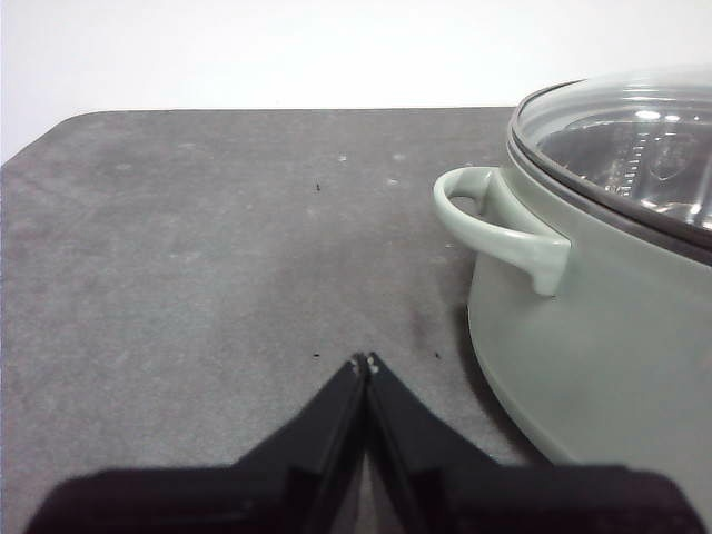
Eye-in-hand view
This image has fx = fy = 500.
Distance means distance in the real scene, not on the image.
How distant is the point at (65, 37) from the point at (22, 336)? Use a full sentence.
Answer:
The point at (22, 336) and the point at (65, 37) sit about 0.536m from each other.
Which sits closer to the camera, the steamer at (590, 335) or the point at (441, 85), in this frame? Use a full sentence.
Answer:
Of the steamer at (590, 335) and the point at (441, 85), the shallower in depth is the steamer at (590, 335).
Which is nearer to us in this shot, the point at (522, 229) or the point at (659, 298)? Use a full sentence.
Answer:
Between the point at (522, 229) and the point at (659, 298), the one that comes first in depth is the point at (659, 298).
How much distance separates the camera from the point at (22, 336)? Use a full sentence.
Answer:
From the lens, the point at (22, 336) is about 0.323m away.
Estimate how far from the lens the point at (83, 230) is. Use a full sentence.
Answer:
The distance between the lens and the point at (83, 230) is 0.440m.
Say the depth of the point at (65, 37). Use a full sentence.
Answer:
The point at (65, 37) appears at a camera distance of 0.681m.
